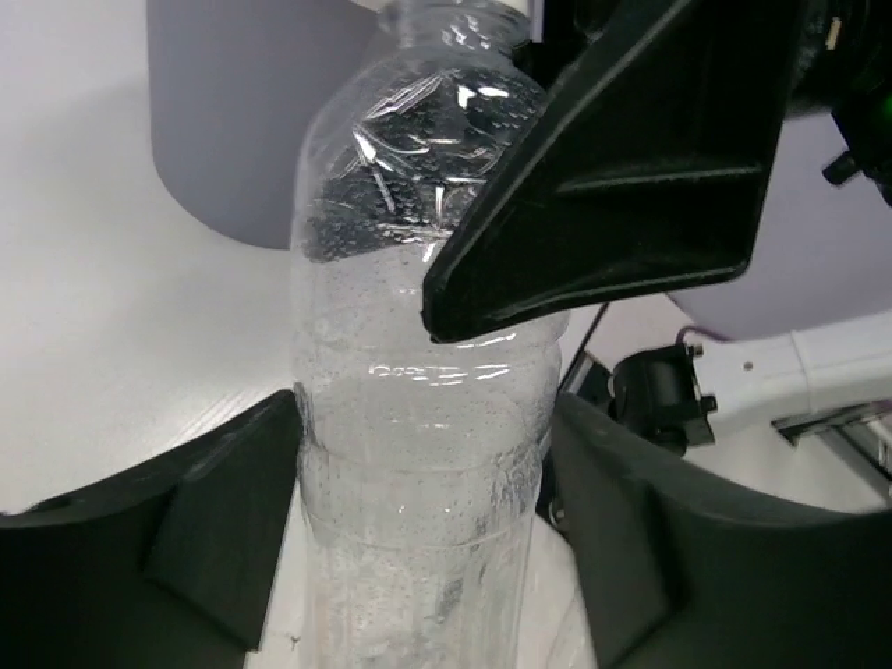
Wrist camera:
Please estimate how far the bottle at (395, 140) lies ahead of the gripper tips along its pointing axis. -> 0.047 metres
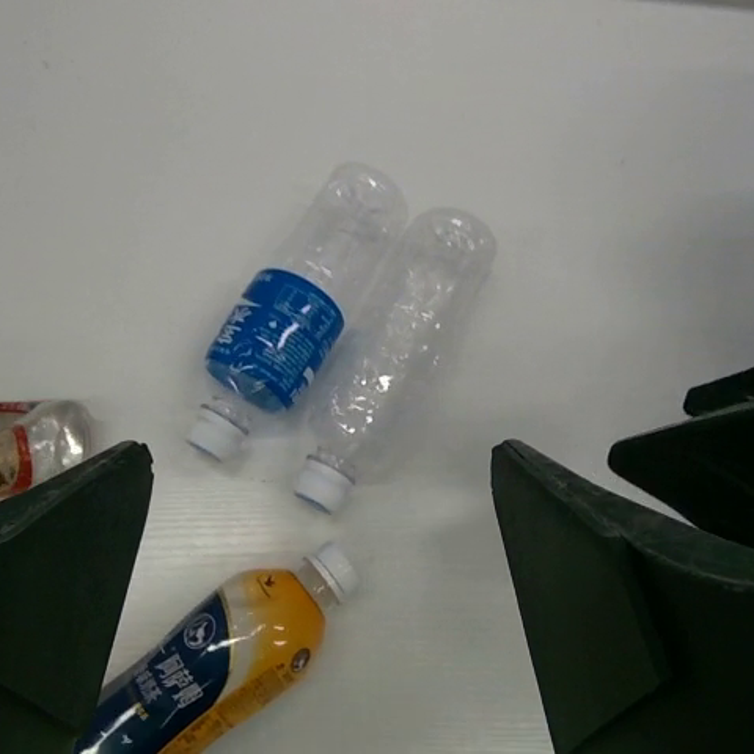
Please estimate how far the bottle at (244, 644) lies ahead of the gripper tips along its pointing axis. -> 0.007 metres
